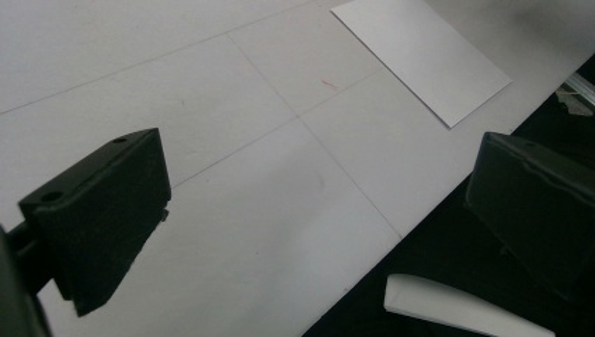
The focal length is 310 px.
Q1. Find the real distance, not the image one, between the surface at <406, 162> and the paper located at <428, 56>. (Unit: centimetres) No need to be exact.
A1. 12 centimetres

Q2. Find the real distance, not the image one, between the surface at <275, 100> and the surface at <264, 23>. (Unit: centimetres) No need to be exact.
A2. 8 centimetres

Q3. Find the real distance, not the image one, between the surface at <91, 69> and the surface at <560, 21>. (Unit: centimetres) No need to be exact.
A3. 47 centimetres

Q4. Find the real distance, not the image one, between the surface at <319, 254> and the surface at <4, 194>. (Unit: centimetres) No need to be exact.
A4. 17 centimetres

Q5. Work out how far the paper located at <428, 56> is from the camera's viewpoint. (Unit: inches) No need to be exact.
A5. 11 inches

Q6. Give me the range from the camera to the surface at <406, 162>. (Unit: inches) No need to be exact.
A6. 9 inches

